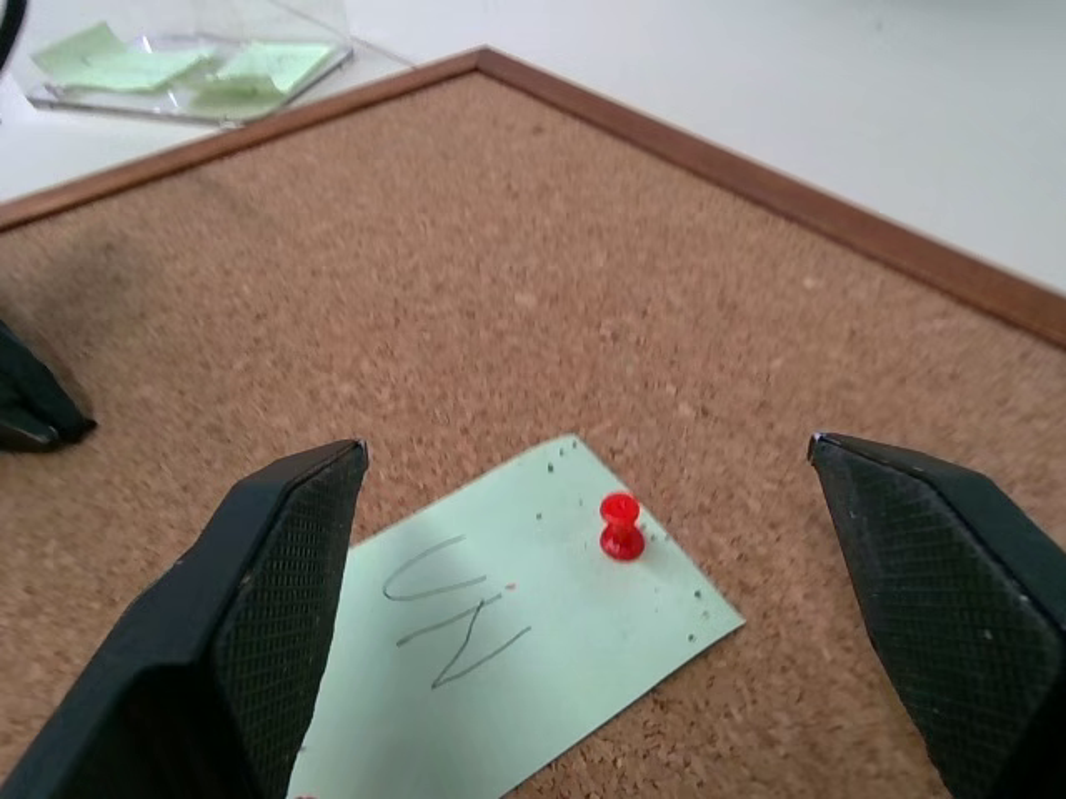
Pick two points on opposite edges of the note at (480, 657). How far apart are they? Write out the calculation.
True size ≈ 5.1 cm
Edges: (388, 528), (554, 760)
Size in the image = √((554 − 388)² + (760 − 528)²) = 285 px
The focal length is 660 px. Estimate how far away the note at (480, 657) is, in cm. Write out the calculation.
Distance from the camera = focal length × true size / size in the image = 660 × 5.1 / 285 = 11.8 cm
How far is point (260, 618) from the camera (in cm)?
6.5
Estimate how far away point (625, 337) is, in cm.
16.3
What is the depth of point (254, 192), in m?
0.225
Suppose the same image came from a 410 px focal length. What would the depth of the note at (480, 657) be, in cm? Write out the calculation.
Distance from the camera = focal length × true size / size in the image = 410 × 5.1 / 285 = 7.3 cm
